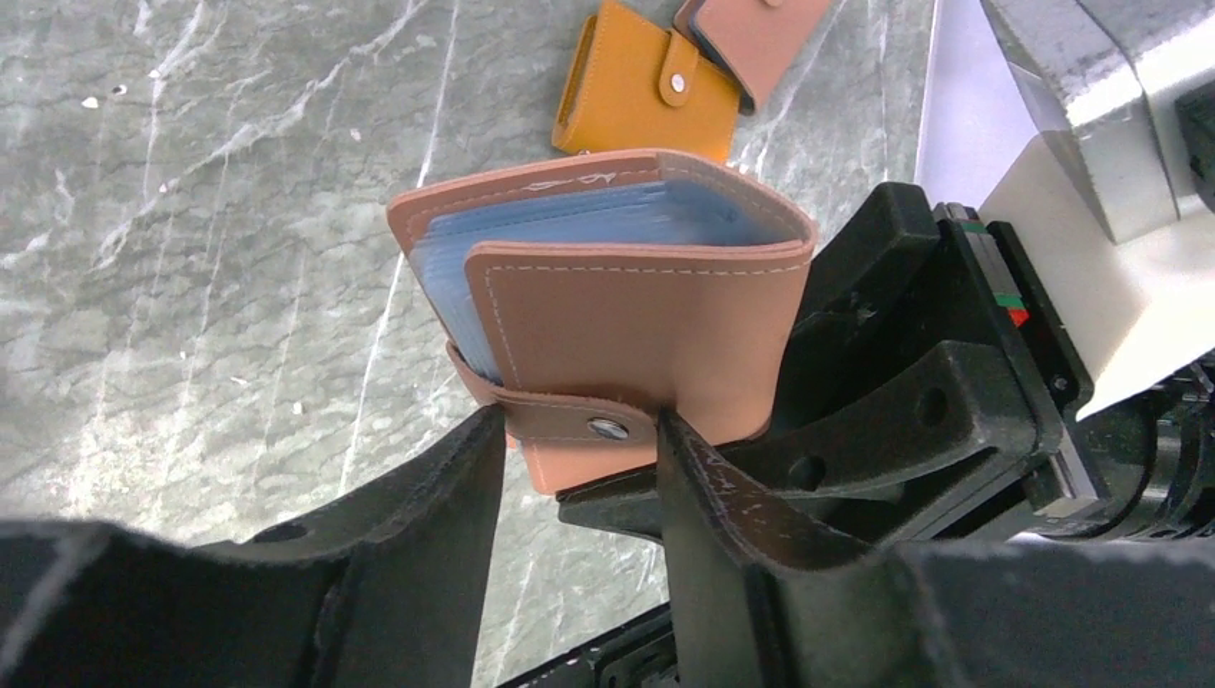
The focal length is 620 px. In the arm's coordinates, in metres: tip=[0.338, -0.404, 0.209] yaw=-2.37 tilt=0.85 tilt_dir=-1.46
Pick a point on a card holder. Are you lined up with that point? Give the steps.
Card holder: at (631, 323)
Going straight down, the gripper lands at: (580, 420)
Error right in the image ≈ -0.005 m (measured in the arm's xy plane; from this camera angle, the point appears right of the landing spot)
Error up in the image ≈ 0.029 m
Image right, in the arm's axes = (cos(yaw), sin(yaw)) = (cos(-2.37), sin(-2.37)) = (-0.717, -0.697)
Image up, in the arm's axes = (-sin(yaw), cos(yaw)) = (0.697, -0.717)
Move = error right * image right + error up * image up = -0.005 * (-0.717, -0.697) + 0.029 * (0.697, -0.717) = (0.024, -0.017) m
New position = tip + move = (0.338, -0.404) + (0.024, -0.017) = (0.362, -0.421) m
Length of the move = sqrt(0.024^2 + (-0.017)^2) = 0.029 m
Lined up (within 0.02 m)? 0.029 >= 0.02, so no
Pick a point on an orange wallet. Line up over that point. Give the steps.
Orange wallet: at (631, 93)
Going straight down, the gripper lands at: (580, 420)
Error right in the image ≈ 0.134 m
Error up in the image ≈ 0.104 m
Image right, in the arm's axes = (cos(yaw), sin(yaw)) = (cos(-2.37), sin(-2.37)) = (-0.717, -0.697)
Image up, in the arm's axes = (-sin(yaw), cos(yaw)) = (0.697, -0.717)
Move = error right * image right + error up * image up = 0.134 * (-0.717, -0.697) + 0.104 * (0.697, -0.717) = (-0.024, -0.168) m
New position = tip + move = (0.338, -0.404) + (-0.024, -0.168) = (0.314, -0.572) m
Length of the move = sqrt((-0.024)^2 + (-0.168)^2) = 0.170 m
Lined up to begin with (within 0.02 m)? 0.170 >= 0.02, so no
